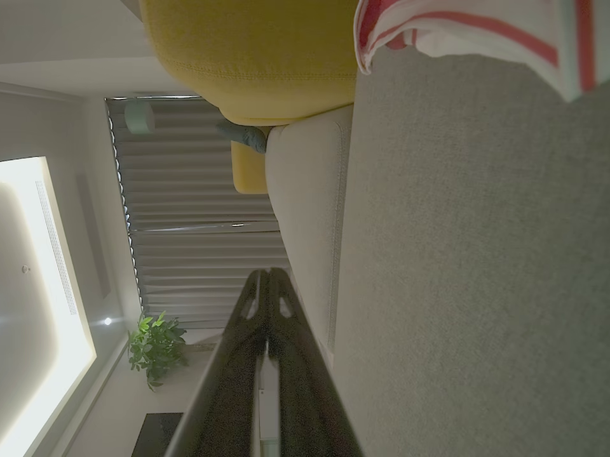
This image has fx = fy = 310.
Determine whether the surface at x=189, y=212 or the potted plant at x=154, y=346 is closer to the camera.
The potted plant at x=154, y=346.
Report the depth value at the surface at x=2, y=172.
About 2.12 meters.
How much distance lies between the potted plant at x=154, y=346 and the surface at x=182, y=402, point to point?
About 0.68 meters.
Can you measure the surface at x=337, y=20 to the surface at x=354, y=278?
About 0.37 meters.
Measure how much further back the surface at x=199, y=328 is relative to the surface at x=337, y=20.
About 3.77 meters.
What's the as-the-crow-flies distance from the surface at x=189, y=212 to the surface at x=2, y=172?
About 1.87 meters.
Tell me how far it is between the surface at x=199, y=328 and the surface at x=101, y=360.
About 1.28 meters.
